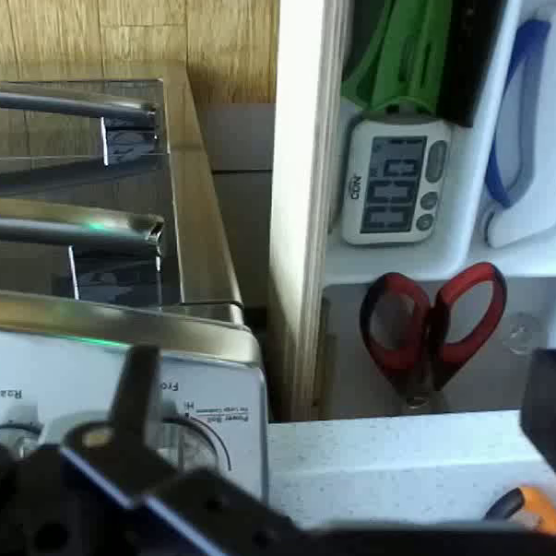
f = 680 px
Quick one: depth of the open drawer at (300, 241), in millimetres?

409 millimetres

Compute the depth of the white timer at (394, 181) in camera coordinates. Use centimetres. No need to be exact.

42 centimetres

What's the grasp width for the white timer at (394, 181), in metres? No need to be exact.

0.06 metres

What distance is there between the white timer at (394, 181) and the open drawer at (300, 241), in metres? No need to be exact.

0.07 metres

